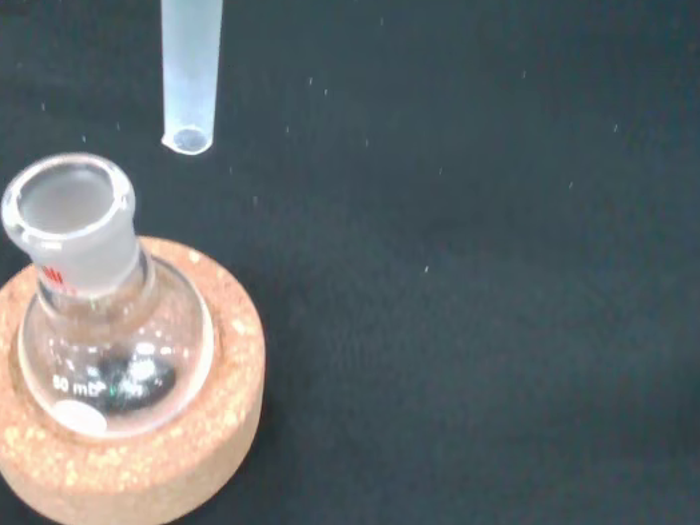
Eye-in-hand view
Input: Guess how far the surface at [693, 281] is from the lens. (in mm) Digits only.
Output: 300
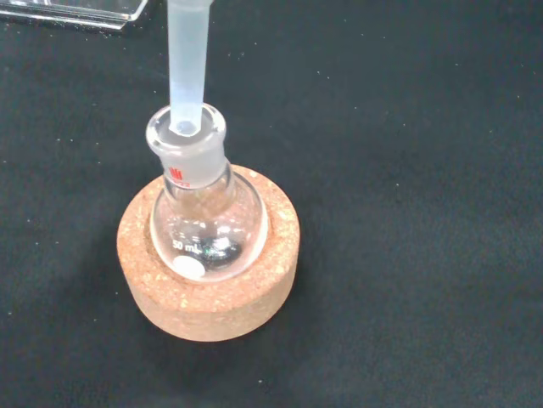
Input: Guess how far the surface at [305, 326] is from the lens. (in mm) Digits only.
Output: 232
